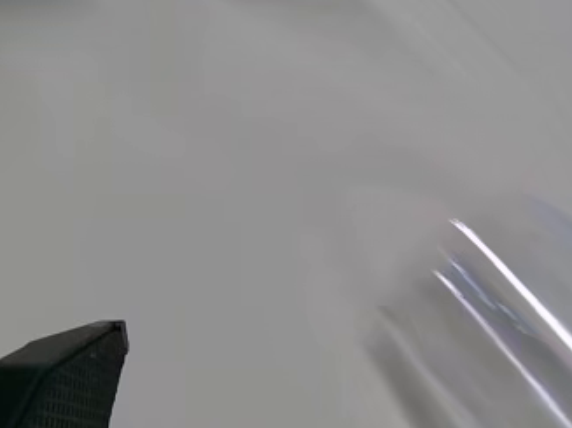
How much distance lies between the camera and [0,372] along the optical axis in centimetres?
7.3

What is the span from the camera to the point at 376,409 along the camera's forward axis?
0.712 ft

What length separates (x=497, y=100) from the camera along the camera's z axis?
0.355 meters

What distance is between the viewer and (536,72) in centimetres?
38.5

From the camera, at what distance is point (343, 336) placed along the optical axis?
9.08 inches

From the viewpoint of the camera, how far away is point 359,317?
0.237 metres

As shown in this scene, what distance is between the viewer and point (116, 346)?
97 mm
